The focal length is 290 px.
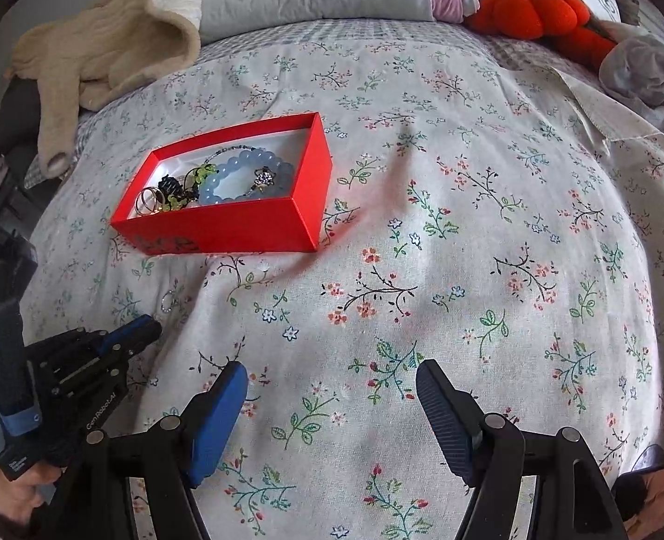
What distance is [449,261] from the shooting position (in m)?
0.186

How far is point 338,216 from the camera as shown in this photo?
218 millimetres

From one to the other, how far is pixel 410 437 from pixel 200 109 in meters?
0.514

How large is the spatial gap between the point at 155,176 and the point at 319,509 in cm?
30.5

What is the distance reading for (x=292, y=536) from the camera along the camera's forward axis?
0.358ft

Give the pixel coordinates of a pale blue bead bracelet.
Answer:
(243, 177)

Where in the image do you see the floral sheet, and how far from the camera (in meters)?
(493, 241), 0.187 meters

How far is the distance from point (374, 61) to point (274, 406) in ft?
1.402

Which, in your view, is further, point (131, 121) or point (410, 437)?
point (131, 121)

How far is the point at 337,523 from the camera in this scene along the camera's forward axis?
11.1 cm

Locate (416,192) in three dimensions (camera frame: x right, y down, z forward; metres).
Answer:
(0.064, -0.059, 0.205)

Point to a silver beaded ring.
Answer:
(168, 299)

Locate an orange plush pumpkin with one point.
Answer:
[536, 11]

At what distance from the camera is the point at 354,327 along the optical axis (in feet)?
0.571

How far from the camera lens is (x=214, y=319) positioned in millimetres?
182

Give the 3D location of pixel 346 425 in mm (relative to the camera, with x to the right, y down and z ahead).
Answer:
(8, 88, 145)

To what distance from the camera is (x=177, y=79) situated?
38.8cm

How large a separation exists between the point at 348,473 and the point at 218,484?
0.078 m

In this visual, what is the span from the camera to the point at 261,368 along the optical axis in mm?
168

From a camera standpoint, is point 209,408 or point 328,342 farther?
point 328,342

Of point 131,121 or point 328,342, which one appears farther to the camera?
point 131,121
